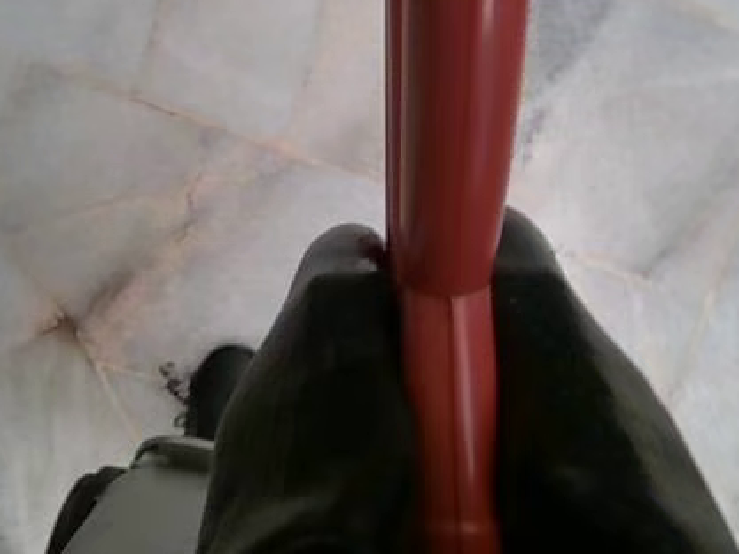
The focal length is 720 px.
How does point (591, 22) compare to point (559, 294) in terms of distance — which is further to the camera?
point (591, 22)

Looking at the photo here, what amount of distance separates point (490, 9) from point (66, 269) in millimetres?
633

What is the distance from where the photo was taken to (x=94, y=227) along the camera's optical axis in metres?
0.625

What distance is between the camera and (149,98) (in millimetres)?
624

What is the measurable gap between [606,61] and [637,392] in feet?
2.181

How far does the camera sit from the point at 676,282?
0.681 meters

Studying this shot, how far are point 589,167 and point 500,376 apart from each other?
64.0 centimetres

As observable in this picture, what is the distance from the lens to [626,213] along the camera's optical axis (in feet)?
2.210

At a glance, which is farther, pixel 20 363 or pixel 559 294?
pixel 20 363

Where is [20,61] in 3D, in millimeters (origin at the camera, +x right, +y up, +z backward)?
(-315, 195, -613)

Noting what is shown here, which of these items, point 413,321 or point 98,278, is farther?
point 98,278

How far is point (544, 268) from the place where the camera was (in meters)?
0.074

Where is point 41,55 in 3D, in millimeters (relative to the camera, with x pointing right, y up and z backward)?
(-295, 200, -615)

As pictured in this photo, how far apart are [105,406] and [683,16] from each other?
63.6 centimetres

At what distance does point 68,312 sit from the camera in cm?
62.7

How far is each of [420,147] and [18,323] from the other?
25.51 inches

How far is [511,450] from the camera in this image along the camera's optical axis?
6.2cm

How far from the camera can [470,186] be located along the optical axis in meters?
0.062

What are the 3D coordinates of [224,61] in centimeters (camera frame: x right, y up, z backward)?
(-13.1, 19.5, -62.8)

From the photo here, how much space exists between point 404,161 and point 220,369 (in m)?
0.587

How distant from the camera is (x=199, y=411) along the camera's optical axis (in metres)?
0.617
